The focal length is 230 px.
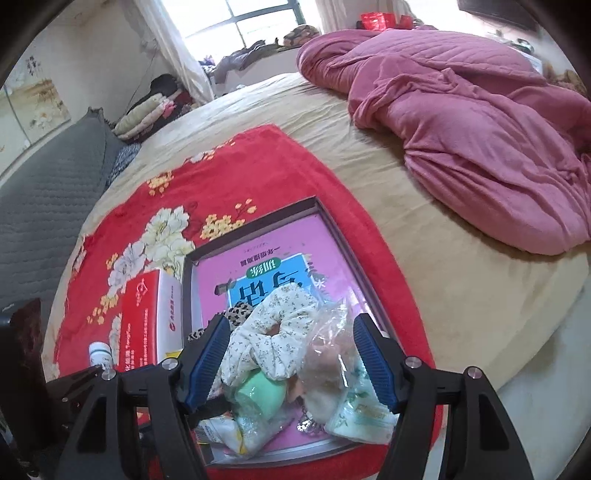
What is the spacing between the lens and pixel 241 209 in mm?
406

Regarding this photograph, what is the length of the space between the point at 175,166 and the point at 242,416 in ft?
2.600

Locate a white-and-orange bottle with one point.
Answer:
(100,355)

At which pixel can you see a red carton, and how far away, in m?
[148,321], 0.214 m

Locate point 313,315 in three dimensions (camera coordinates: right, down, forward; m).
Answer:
(0.019, 0.052, 0.200)

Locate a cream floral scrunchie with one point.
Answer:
(273, 325)

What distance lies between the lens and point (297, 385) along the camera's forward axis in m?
0.178

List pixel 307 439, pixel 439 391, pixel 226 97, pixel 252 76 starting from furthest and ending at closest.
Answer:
pixel 252 76 > pixel 226 97 > pixel 307 439 > pixel 439 391

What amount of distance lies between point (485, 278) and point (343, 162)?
13.10 inches

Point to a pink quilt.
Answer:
[462,140]

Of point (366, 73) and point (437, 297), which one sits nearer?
point (437, 297)

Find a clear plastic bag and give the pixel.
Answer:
(332, 347)

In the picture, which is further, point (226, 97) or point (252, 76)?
point (252, 76)

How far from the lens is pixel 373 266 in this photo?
252 millimetres

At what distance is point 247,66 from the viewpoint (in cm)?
190.8

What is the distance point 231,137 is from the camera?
2.199 ft

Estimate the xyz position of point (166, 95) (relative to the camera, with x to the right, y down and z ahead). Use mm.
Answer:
(-1243, -1599, 1540)

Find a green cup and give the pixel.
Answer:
(259, 395)

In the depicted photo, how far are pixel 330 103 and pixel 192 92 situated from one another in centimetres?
196.5

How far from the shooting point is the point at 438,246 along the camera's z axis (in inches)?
10.00

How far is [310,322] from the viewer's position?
7.76 inches

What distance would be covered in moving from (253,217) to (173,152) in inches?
28.97

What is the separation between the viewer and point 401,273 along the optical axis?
0.238 m
